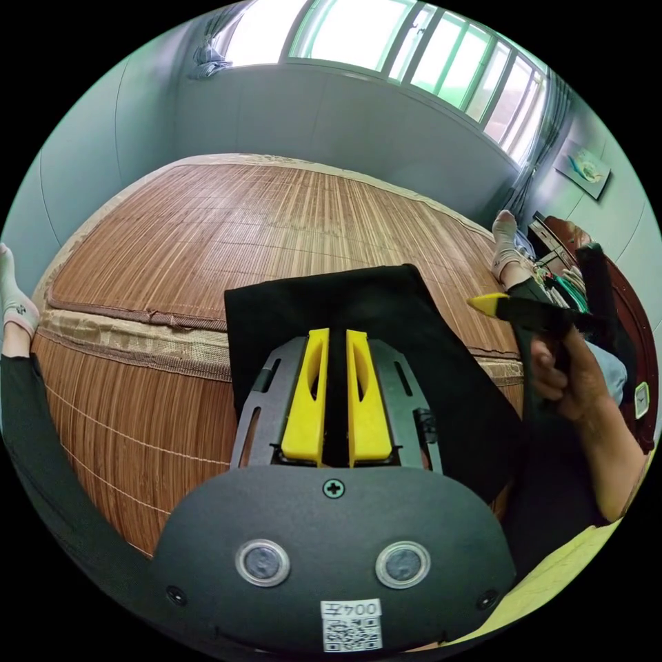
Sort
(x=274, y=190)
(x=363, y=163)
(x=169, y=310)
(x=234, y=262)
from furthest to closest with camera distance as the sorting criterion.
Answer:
1. (x=363, y=163)
2. (x=274, y=190)
3. (x=234, y=262)
4. (x=169, y=310)

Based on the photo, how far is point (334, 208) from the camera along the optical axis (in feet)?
1.453

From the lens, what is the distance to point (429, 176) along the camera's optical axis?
46.36 inches

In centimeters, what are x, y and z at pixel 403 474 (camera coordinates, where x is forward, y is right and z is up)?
(4.8, 2.2, -4.2)

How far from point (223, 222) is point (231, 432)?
38.4 cm

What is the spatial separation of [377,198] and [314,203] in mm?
281

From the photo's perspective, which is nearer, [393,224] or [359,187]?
[393,224]

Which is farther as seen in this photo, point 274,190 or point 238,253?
point 274,190

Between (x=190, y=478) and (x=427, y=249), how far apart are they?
631 millimetres

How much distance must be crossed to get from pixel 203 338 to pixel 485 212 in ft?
8.046

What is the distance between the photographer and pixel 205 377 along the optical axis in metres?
0.173

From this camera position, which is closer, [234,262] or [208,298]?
[208,298]

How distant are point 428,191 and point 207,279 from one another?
74.79 inches

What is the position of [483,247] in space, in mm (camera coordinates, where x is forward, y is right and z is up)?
(682, 697, 415)

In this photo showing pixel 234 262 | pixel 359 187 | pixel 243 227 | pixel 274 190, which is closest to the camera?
pixel 234 262

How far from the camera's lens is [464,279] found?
1.419 feet

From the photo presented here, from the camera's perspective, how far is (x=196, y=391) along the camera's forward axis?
165mm

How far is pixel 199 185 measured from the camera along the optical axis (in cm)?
40.3

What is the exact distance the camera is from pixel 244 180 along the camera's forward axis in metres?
0.456

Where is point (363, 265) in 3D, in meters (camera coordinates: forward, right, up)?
(0.338, 0.057, 0.131)

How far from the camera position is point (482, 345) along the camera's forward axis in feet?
1.039

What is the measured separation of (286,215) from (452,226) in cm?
71.2

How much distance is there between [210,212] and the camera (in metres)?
0.332
